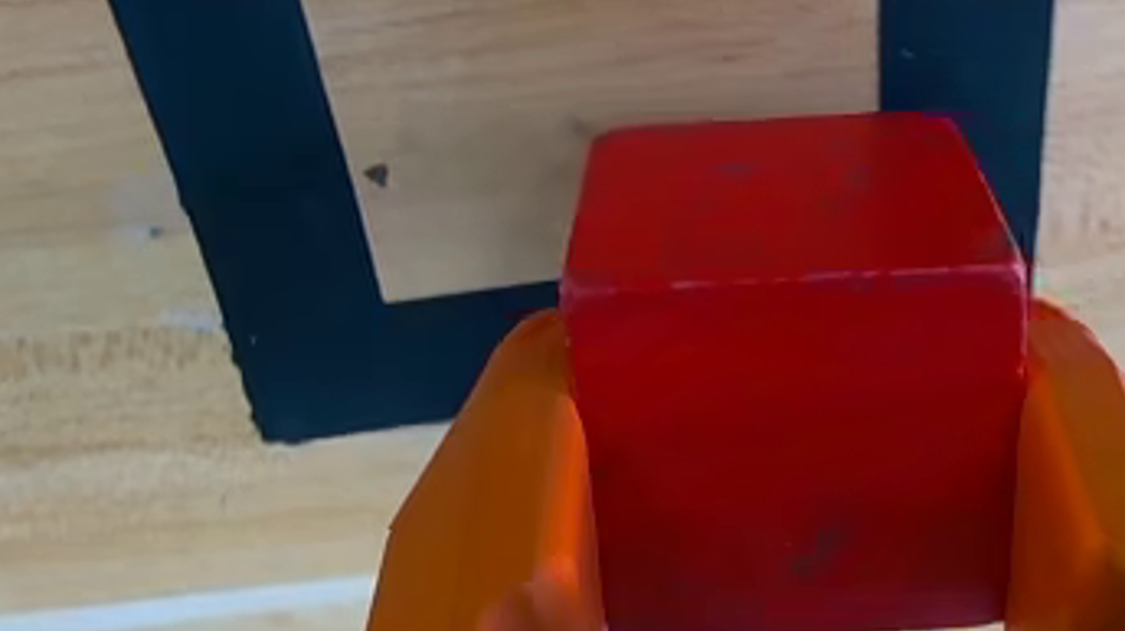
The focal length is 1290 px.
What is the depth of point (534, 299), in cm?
16.1
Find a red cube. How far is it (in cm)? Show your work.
Location: (789, 292)
Opposite edges: (573, 386), (1021, 366)
Size in the image = sqrt((1021 - 573)**2 + (386 - 366)**2) = 448 px
Physical size ~ 3.9 cm
Depth = focal length * physical size / size in the image = 1290 * 3.9 / 448 = 11.2 cm
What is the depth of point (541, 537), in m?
0.101
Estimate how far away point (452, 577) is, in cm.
9.9
